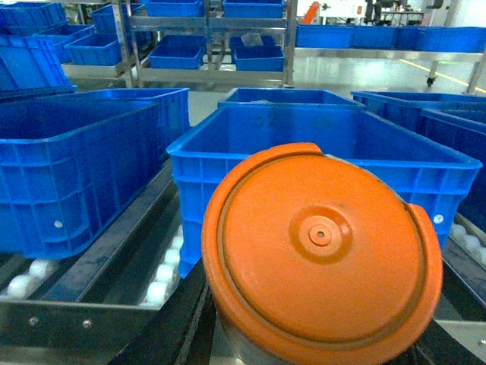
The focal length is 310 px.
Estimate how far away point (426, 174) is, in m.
0.309
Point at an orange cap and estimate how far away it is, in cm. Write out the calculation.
Location: (323, 266)
Edge pixels: (212, 198), (425, 326)
Size in pixels = sqrt((425 - 212)**2 + (326 - 198)**2) = 249 px
Physical size ~ 4.9 cm
Distance = focal length * physical size / size in pixels = 310 * 4.9 / 249 = 6.1 cm
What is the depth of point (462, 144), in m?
0.559
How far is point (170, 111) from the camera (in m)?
0.884
